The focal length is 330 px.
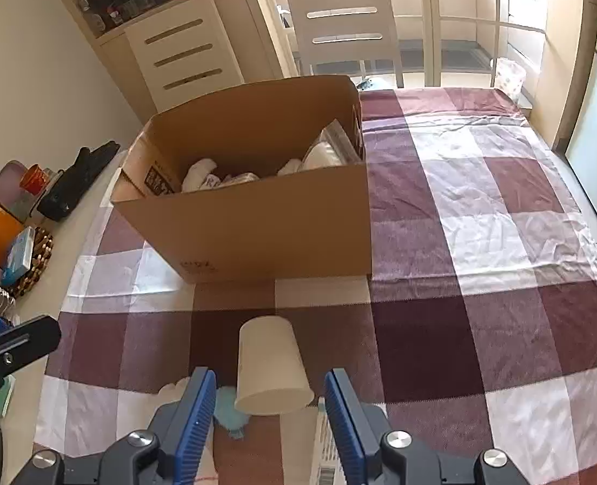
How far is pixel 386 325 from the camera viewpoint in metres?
0.31

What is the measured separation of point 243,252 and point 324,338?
117mm

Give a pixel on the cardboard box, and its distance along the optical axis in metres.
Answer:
(274, 233), 0.299 metres

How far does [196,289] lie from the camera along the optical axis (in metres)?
0.39

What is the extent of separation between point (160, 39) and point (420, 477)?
155.7cm

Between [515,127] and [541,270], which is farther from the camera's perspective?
[515,127]

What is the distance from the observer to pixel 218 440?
27.8 cm

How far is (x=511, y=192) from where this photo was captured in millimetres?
368

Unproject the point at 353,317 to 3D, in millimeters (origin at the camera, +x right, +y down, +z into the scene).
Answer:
(56, 73, 322)

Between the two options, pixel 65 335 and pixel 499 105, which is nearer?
pixel 65 335

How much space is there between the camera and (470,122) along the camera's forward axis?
0.46m

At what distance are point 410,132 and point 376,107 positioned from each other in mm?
85

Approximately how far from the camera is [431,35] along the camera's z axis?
0.95 m

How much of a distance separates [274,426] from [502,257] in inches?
11.80

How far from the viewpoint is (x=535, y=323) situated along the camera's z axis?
26.9cm

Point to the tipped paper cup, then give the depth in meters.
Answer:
(271,367), 0.257 meters

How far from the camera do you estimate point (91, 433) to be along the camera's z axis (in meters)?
0.30

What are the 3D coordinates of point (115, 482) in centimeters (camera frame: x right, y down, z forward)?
(-4.1, 5.3, 5.2)

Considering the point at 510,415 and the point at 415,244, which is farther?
the point at 415,244
